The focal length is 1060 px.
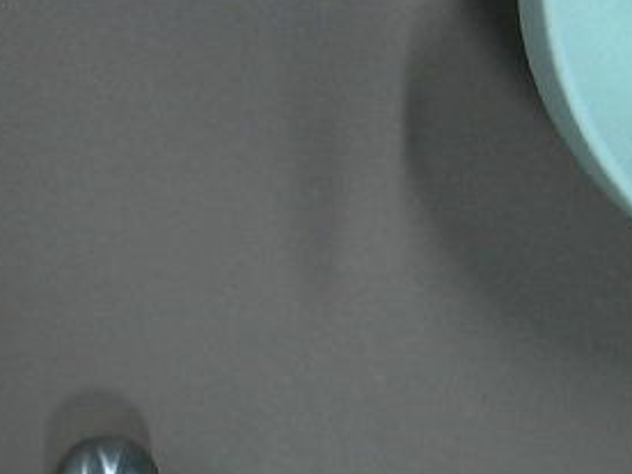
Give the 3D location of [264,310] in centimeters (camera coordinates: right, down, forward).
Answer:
(-1.2, 1.7, 25.0)

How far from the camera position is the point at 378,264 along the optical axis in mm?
254

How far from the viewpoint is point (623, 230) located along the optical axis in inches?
10.42

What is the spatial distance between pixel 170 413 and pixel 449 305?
71 mm

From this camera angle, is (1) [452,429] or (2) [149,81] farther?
(1) [452,429]

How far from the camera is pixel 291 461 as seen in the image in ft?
0.84

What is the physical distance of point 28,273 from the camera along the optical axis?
0.784 ft

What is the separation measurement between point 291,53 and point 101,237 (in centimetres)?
6.1

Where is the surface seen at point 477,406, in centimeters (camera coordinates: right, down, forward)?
(3.8, 4.1, 26.2)

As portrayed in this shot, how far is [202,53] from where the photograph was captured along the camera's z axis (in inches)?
9.51

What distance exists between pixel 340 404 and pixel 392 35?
87 mm

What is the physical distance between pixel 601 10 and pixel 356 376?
0.10 meters

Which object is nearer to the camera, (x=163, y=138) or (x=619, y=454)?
(x=163, y=138)

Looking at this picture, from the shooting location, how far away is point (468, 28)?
0.25m

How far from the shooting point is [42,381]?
0.24 meters

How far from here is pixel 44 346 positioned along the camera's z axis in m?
0.24

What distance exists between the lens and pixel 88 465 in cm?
22.9

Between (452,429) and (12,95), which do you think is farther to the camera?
(452,429)

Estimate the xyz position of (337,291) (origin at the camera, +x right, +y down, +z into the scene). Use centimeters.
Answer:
(0.5, 1.3, 25.3)

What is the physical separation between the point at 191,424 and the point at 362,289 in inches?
2.03

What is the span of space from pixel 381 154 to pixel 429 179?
0.01 m
